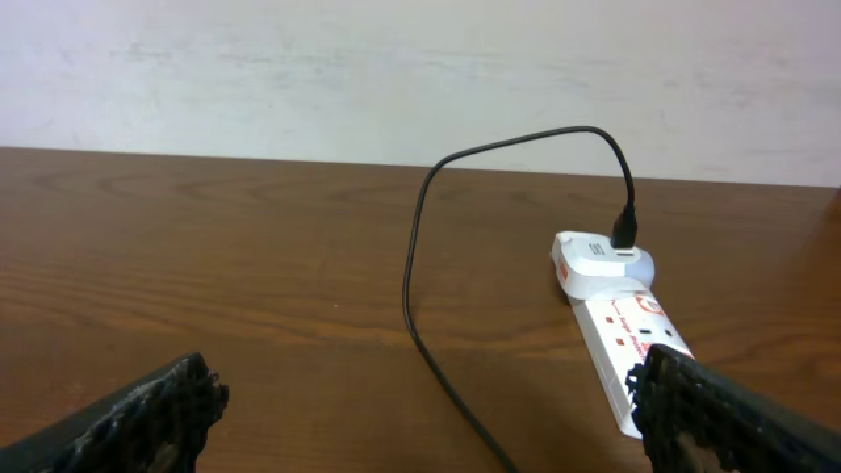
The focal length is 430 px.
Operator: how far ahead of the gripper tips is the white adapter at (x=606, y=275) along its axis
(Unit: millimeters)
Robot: 211 millimeters along the approach axis.
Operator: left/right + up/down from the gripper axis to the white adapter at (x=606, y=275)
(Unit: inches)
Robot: Shift 5.6 inches right and 3.6 inches down.
